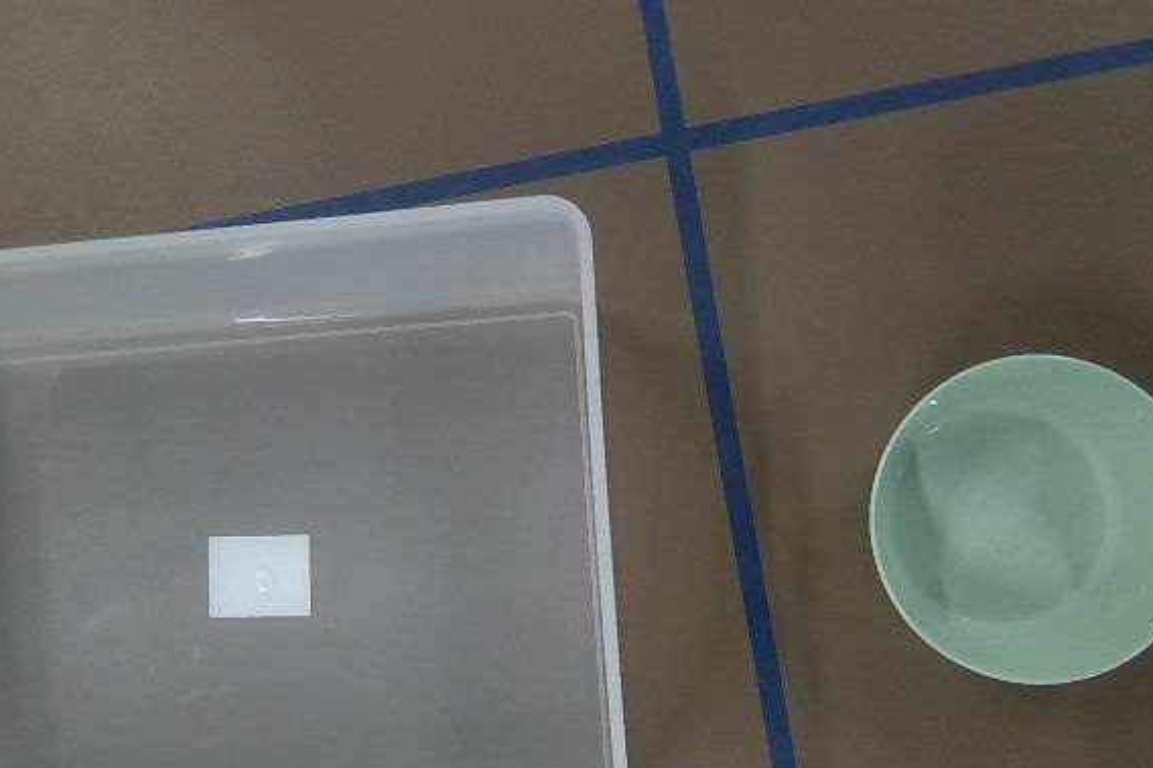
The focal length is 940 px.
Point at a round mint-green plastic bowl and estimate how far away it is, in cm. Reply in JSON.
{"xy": [1036, 519], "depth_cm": 38.2}
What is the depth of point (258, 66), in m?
0.41
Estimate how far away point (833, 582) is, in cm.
38.7
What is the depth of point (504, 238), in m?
0.32
